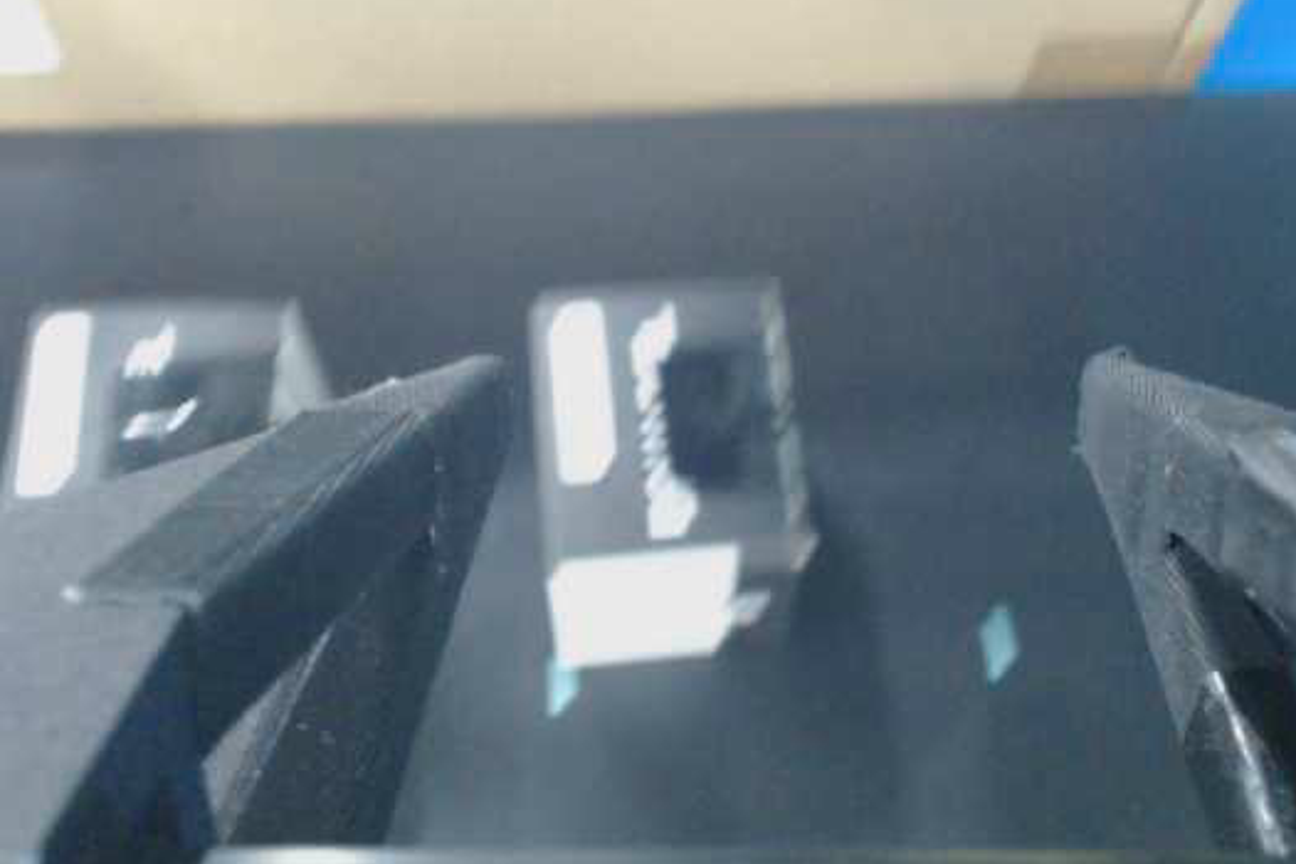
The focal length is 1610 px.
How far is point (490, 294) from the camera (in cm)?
38.8
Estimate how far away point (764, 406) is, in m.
0.316
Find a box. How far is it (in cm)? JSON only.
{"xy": [672, 477], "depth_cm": 30.7}
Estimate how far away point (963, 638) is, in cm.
35.4
